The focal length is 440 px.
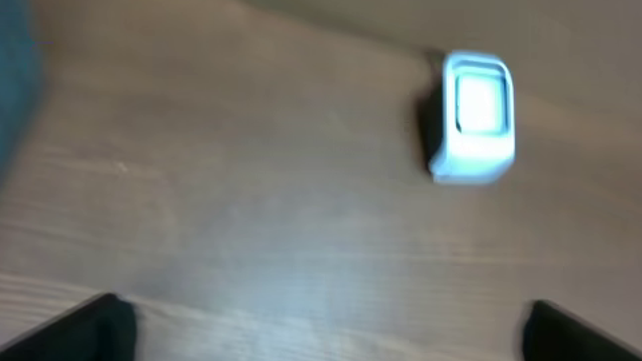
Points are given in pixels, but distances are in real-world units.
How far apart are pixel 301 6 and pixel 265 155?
0.215 meters

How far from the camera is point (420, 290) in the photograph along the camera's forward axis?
0.469 meters

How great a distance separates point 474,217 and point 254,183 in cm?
26.6

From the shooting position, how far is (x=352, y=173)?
1.658ft

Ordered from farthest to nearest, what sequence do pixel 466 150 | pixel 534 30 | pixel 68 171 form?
pixel 534 30 > pixel 466 150 > pixel 68 171

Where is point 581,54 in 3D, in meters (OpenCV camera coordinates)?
(0.337, -0.164, 0.550)

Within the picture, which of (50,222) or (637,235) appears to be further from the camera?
(637,235)

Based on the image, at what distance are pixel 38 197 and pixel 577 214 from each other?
0.627 metres

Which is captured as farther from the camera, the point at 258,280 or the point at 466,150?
the point at 466,150

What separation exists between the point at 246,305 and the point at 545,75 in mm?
497

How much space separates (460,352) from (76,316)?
0.446 metres

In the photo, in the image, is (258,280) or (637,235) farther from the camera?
(637,235)

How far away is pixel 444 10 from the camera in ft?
1.719

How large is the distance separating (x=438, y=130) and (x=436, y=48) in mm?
150

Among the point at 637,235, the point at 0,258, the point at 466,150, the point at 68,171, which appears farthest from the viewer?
the point at 637,235

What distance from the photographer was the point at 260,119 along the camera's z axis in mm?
501

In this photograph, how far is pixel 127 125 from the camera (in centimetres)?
45.5

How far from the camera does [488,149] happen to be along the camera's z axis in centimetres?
49.0

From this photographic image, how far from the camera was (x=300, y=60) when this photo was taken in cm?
55.2

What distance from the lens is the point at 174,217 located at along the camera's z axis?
0.430 m

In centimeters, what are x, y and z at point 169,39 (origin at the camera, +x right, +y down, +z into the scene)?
(-18.1, -16.8, 51.2)

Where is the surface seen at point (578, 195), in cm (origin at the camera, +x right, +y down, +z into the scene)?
(35.1, 2.1, 58.7)

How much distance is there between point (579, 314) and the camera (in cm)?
51.1
